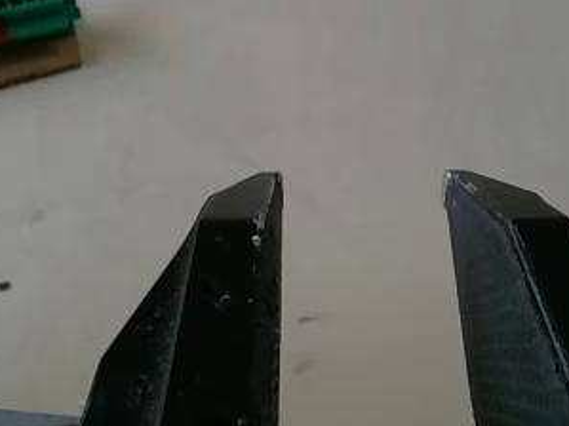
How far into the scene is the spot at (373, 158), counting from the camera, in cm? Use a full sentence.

The distance between the lens and the spot at (373, 158) is 20.5 centimetres.

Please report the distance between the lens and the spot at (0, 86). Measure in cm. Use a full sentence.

In this image, the depth of the spot at (0, 86) is roughly 19.4 centimetres.

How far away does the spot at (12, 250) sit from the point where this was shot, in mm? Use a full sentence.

In camera coordinates, the spot at (12, 250) has a depth of 174 millimetres.

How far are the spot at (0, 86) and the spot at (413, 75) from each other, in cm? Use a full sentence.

The direct distance between the spot at (0, 86) and the spot at (413, 75) works out to 11.7 centimetres.

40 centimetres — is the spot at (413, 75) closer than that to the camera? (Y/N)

Y

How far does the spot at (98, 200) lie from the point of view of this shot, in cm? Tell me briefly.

The spot at (98, 200) sits 18.5 centimetres from the camera.

